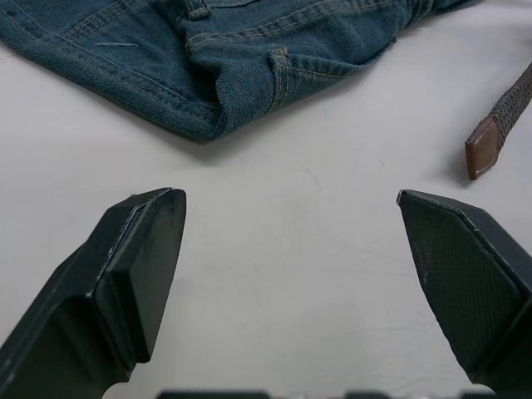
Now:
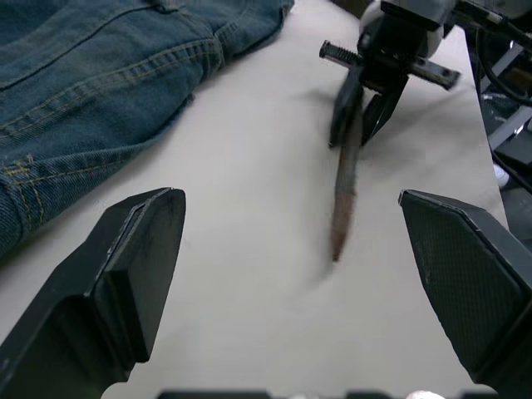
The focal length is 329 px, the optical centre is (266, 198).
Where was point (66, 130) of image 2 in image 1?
[304, 40]
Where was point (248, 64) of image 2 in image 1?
[451, 19]
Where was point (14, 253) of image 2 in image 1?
[260, 121]
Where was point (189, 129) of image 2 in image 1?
[394, 65]
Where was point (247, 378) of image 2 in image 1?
hidden
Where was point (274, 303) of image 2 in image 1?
hidden
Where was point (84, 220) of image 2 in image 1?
[308, 113]
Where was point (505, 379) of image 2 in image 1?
on the gripper
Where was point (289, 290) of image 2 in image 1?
hidden
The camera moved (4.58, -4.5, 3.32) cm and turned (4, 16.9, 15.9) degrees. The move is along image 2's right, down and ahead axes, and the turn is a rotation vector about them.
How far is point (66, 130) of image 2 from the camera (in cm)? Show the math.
In image 1: (304, 40)
Lens distortion: small
Without the rotation = (304, 40) rotated by (-4, -16.9, -15.9) degrees = (166, 72)
Parallax in x = 166 - 66 = 100 px
Pixels from centre = 166 - 266 = -100 px
Depth = (focal length * move right - pixels from centre * move ahead) / parallax = (329 * 4.58 - (-100) * 3.32) / 100 = (1506.82 - (-332)) / 100 = 1838.82 / 100 = 18.4 cm
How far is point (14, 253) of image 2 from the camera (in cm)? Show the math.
In image 1: (260, 121)
Lens distortion: small
Without the rotation = (260, 121) rotated by (-4, -16.9, -15.9) degrees = (142, 160)
Parallax in x = 142 - 14 = 128 px
Pixels from centre = 142 - 266 = -124 px
Depth = (focal length * move right - pixels from centre * move ahead) / parallax = (329 * 4.58 - (-124) * 3.32) / 128 = (1506.82 - (-411.68)) / 128 = 1918.5 / 128 = 15.0 cm
